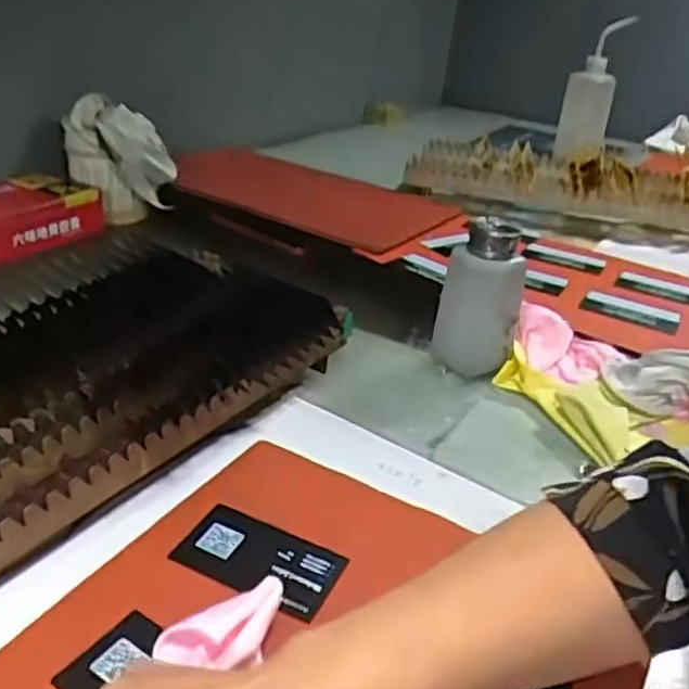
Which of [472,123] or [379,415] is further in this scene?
[472,123]

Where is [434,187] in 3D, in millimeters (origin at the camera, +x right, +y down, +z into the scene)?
(123, -214, 962)

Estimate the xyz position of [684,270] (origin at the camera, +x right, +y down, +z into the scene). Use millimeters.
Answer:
(379, -82, 792)

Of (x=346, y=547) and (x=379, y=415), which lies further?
(x=379, y=415)

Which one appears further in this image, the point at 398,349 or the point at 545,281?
the point at 545,281

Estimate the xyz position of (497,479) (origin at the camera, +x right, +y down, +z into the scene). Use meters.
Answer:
(0.106, 0.093, 0.489)

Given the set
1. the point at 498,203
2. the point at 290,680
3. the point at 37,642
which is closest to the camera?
the point at 290,680

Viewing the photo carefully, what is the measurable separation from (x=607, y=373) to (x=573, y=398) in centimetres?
5.3

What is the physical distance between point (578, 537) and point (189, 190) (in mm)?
695

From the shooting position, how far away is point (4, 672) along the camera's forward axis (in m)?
0.314

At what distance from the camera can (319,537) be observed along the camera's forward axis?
1.339 ft

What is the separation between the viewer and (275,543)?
0.400 metres

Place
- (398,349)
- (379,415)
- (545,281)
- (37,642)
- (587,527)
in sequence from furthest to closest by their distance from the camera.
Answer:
(545,281)
(398,349)
(379,415)
(37,642)
(587,527)

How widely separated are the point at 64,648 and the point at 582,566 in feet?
0.779

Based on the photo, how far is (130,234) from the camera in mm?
888

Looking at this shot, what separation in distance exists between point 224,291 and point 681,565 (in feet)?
1.149

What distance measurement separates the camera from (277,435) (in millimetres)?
507

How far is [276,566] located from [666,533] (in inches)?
7.93

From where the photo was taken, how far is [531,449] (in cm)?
52.8

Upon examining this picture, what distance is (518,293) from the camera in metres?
0.580

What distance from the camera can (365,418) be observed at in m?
0.541

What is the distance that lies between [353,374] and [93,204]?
0.411 m

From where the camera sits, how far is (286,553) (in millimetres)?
394
